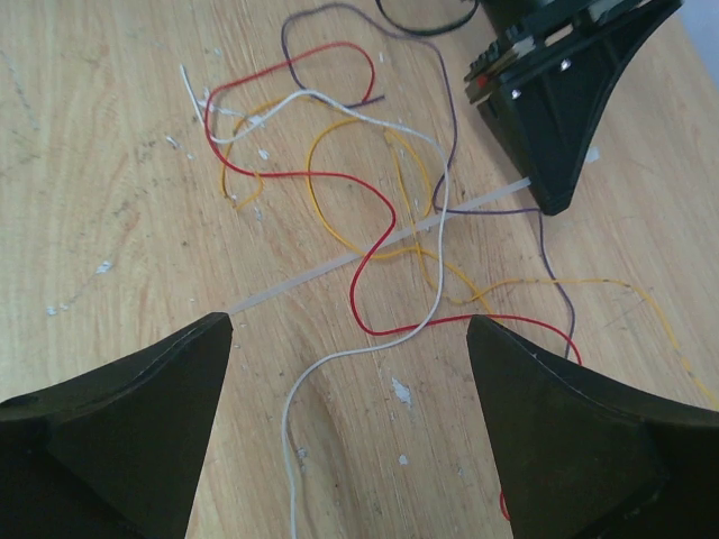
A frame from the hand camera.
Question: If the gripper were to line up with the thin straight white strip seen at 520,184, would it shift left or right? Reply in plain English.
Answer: Right.

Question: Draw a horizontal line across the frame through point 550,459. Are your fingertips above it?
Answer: Yes.

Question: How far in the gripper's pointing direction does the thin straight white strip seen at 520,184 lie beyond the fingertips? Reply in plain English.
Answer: Estimated 12.5 cm.

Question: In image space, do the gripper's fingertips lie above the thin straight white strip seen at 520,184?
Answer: No.

